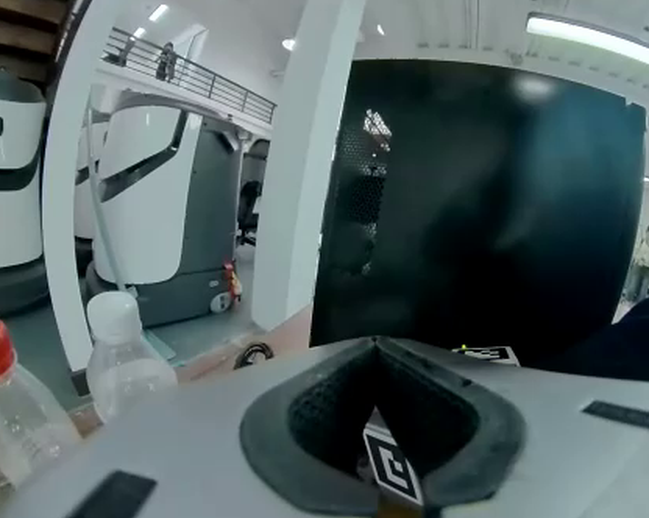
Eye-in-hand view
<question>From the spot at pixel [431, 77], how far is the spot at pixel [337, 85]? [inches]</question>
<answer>They're about 40.3 in apart.</answer>
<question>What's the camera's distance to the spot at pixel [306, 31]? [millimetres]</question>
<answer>I'd estimate 878 mm.</answer>
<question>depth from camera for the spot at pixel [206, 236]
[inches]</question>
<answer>About 46.7 in from the camera.</answer>
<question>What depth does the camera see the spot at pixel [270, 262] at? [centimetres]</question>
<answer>That's 120.8 cm.</answer>
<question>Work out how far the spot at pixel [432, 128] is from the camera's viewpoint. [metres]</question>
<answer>0.212 m, roughly.</answer>
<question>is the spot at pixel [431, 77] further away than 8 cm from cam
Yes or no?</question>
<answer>Yes</answer>
